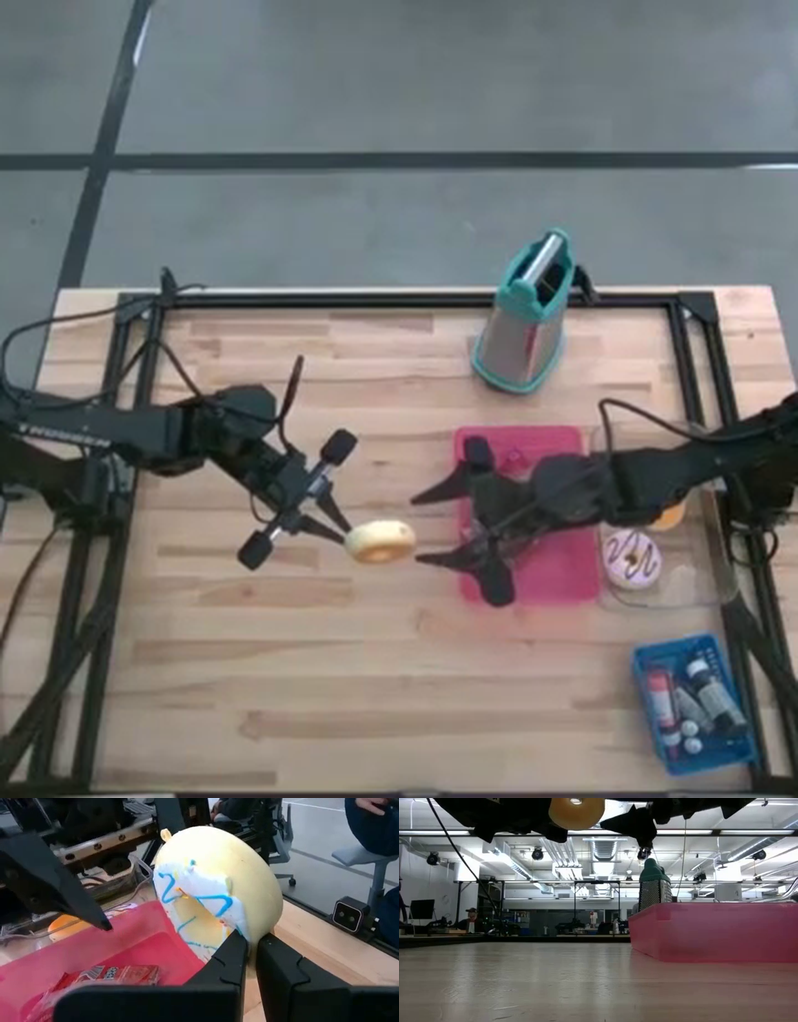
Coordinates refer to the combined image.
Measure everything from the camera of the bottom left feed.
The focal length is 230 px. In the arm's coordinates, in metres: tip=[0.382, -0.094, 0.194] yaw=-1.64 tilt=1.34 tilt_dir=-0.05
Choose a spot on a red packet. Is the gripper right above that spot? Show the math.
Red packet: at (107, 975)
Spot straight below the gripper: (250, 936)
Offset right in the image ≈ -0.210 m
Offset up in the image ≈ 0.136 m, after correcting for the viewing angle (in raw pixels, the point is below the landing spot)
Image right, in the arm's axes = (cos(yaw), sin(yaw)) = (cos(-1.64), sin(-1.64)) = (-0.069, -0.998)
Image up, in the arm's axes = (-sin(yaw), cos(yaw)) = (0.998, -0.069)
Move = offset right × image right + offset up × image up = -0.210 × (-0.069, -0.998) + 0.136 × (0.998, -0.069) = (0.150, 0.200) m
Goal = tip + move = (0.382, -0.094) + (0.150, 0.200) = (0.532, 0.106) m
Distance to move = √(0.150² + 0.200²) = 0.250 m
Lined up (within 0.02 m)? 0.250 ≥ 0.02, so no
